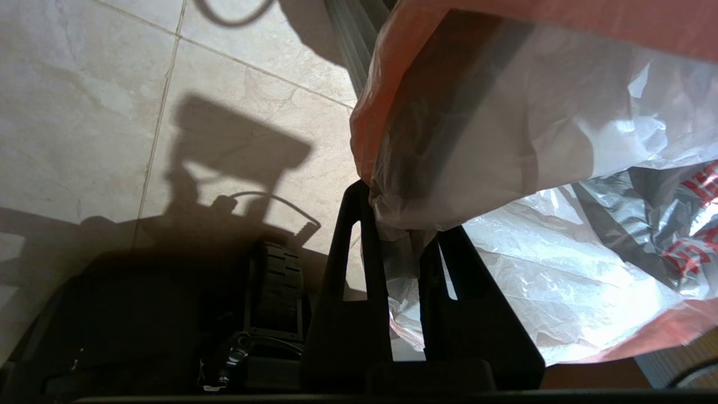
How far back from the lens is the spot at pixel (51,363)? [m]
0.368
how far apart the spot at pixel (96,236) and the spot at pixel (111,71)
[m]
0.262
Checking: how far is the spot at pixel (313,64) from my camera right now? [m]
0.368
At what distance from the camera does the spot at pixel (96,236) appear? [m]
0.499
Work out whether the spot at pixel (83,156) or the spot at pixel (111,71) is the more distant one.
spot at pixel (83,156)
